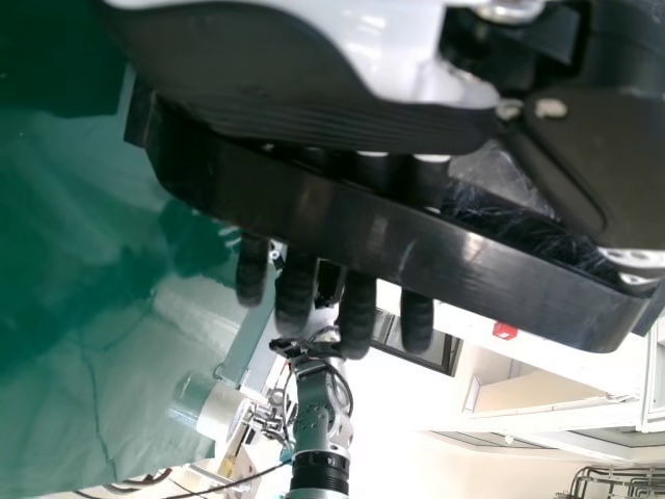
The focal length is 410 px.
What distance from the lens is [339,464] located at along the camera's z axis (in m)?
0.342

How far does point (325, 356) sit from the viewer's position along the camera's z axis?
436 mm

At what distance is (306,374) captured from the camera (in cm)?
42.6

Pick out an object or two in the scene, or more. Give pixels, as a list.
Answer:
- black handle (416, 250)
